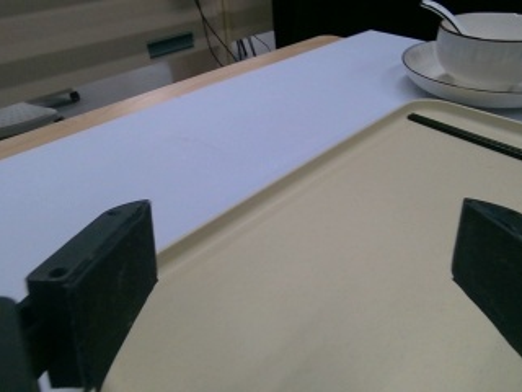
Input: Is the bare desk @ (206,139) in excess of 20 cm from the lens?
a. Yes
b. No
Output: a
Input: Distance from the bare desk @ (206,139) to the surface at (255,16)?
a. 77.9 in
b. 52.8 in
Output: b
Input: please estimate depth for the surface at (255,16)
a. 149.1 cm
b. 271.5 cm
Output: a
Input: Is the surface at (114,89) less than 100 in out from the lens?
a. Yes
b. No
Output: a
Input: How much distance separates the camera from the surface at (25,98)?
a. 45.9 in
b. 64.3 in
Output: a
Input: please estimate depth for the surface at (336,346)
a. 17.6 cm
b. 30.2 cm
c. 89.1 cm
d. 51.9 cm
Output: a
